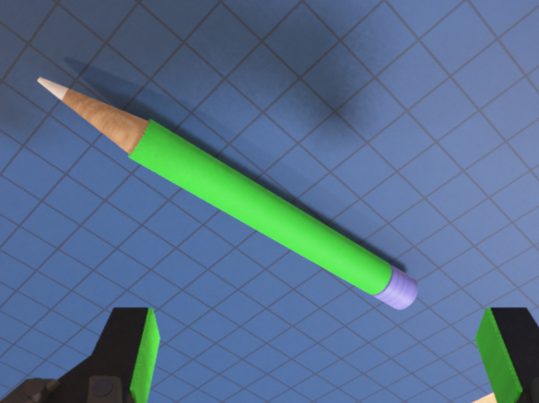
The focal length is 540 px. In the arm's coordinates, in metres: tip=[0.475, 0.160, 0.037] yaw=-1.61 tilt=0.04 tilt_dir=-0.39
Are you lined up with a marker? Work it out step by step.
Marker: pixel (241, 198)
Spot straight below the gripper: (305, 200)
Gap right in the picture ≈ -0.020 m
Gap up in the picture ≈ 0.009 m
Picture right, in the arm's axes = (cos(yaw), sin(yaw)) = (cos(-1.61), sin(-1.61)) = (-0.039, -0.999)
Picture up, in the arm's axes = (-sin(yaw), cos(yaw)) = (0.999, -0.039)
Move = gap right × picture right + gap up × picture up = -0.020 × (-0.039, -0.999) + 0.009 × (0.999, -0.039) = (0.010, 0.020) m
Goal = tip + move = (0.475, 0.160) + (0.010, 0.020) = (0.485, 0.180) m
Distance to move = √(0.010² + 0.020²) = 0.022 m
Lined up (within 0.02 m)? 0.022 ≥ 0.02, so no
